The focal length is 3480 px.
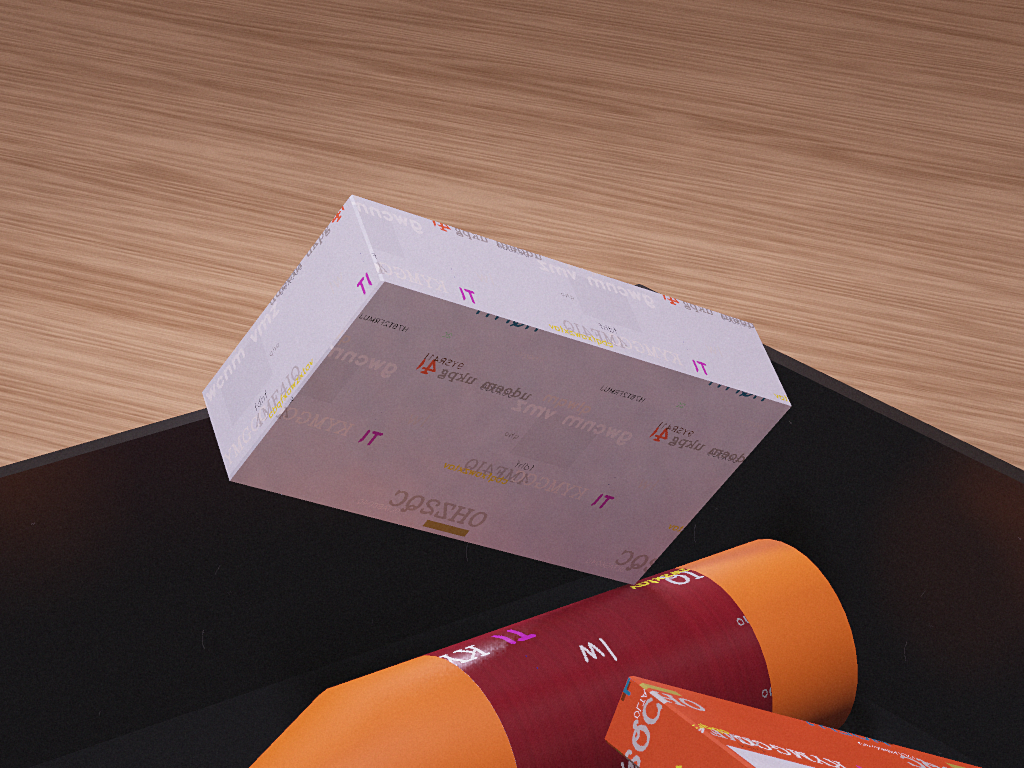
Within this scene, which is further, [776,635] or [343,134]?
[343,134]

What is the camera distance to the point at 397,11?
2079 mm

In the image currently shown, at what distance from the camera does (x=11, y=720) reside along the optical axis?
1.243m

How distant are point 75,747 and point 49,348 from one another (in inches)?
15.00

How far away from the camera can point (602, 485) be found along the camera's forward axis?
46.62 inches

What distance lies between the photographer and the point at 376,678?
1162 millimetres

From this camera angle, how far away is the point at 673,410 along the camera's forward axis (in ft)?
3.828

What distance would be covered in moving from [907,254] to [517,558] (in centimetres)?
42.7

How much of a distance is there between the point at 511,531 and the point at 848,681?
141mm

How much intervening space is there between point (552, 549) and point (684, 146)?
27.37 inches

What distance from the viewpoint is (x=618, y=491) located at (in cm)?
118.9

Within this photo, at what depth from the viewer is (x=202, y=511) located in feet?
4.148

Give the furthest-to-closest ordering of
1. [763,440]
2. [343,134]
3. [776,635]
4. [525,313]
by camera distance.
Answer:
[343,134]
[763,440]
[776,635]
[525,313]

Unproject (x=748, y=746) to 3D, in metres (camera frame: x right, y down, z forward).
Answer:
(0.064, 0.098, 0.940)

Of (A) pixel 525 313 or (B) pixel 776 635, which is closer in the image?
(A) pixel 525 313

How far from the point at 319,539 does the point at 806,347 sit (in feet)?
1.264

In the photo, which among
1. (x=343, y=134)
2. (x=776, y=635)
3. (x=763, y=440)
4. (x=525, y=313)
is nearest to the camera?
(x=525, y=313)

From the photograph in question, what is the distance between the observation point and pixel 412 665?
3.841 ft

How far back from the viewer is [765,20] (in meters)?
2.068

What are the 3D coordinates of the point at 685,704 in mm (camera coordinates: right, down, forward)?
(48, 89, 965)

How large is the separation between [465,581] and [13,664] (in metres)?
0.201

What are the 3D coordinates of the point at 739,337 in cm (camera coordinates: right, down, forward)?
(7.8, -1.6, 119.6)
